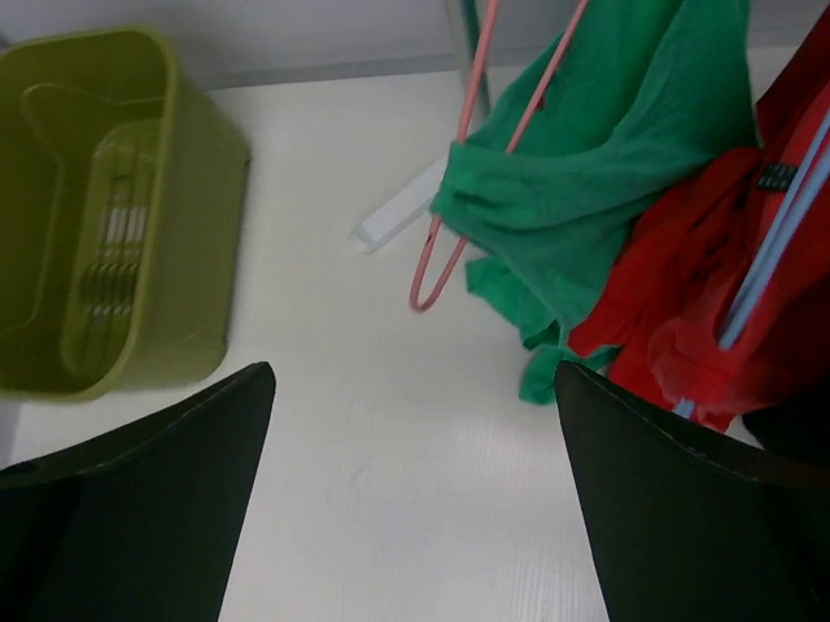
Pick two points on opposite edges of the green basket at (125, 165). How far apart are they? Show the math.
Actual size ≈ 36.6 cm
Edge pixels: (125, 30), (125, 388)
Size in pixels = 388 − 30 = 358 px
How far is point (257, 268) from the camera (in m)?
0.620
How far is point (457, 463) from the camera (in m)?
0.519
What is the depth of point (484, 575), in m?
0.494
